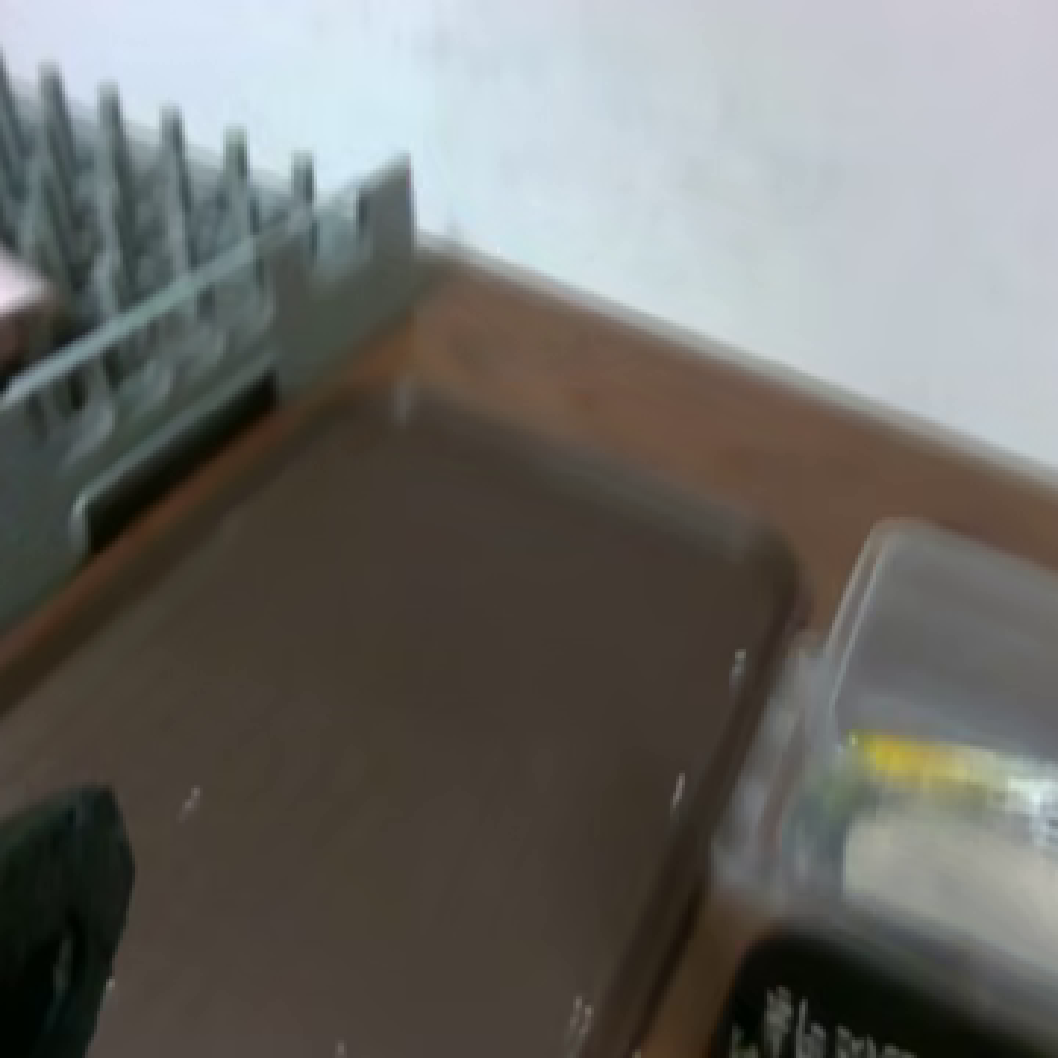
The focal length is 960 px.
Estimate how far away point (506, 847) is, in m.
0.39
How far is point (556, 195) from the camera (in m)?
0.66
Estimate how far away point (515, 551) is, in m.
0.50
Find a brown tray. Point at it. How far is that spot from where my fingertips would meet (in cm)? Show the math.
Where the fingertips would meet: pixel (583, 875), depth ≈ 9.5 cm
Brown tray: pixel (407, 715), depth ≈ 42.4 cm
Ahead = object depth - fingertip depth = 42.4 - 9.5 = 32.9 cm
Right of the fingertips ≈ -7.9 cm
Down from the fingertips ≈ 5.0 cm
Distance = sqrt(ahead^2 + right^2 + down^2) = sqrt(32.9^2 + (-7.9)^2 + 5.0^2) = 34.2 cm
